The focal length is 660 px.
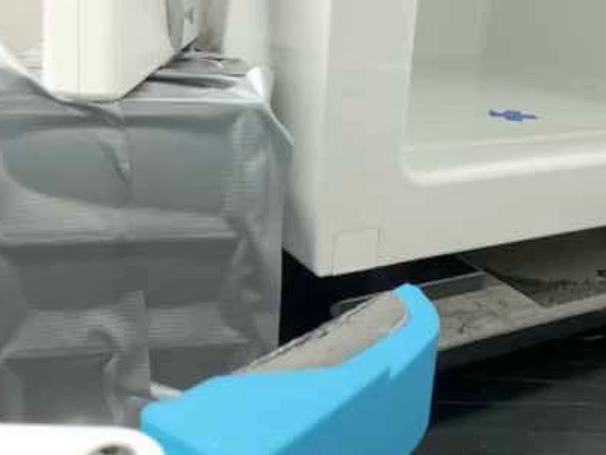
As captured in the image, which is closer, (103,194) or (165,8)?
(103,194)

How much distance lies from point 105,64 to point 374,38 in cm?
8.8

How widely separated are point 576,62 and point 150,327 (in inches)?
16.47

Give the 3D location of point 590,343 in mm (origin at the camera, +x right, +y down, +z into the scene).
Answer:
(122, 49, 278)

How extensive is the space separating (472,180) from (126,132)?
0.137m

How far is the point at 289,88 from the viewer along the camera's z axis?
9.16 inches

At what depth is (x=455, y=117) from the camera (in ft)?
1.154

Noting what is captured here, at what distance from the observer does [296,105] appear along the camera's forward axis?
22.9 cm

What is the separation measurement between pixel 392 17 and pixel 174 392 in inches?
5.52

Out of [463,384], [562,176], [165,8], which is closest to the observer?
[165,8]

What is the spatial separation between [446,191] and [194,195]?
4.18 inches

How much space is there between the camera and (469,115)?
35.8cm

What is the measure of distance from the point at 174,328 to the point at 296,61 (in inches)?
3.88

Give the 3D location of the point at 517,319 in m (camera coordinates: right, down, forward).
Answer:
(0.079, 0.034, 0.241)

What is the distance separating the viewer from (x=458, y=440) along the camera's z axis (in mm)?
221

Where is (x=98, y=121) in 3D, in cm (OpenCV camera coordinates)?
(-5.4, -2.8, 17.7)

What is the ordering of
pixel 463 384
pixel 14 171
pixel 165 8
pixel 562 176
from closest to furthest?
1. pixel 14 171
2. pixel 165 8
3. pixel 463 384
4. pixel 562 176

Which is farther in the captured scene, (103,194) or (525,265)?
(525,265)

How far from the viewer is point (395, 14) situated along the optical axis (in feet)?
0.704

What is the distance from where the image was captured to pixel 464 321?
0.241 metres

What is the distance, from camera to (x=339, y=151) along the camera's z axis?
22.4cm

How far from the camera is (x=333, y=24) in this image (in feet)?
0.679

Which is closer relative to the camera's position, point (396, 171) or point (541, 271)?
point (396, 171)
